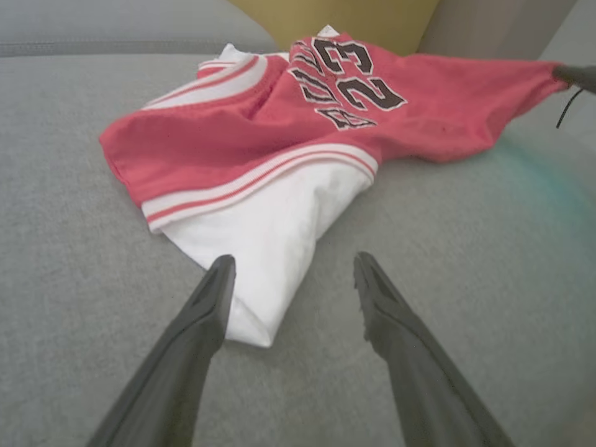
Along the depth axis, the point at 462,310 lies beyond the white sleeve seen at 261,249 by 1.3 inches.
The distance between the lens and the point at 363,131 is 8.1 inches.
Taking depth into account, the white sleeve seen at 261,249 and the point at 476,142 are 9.9 inches apart.
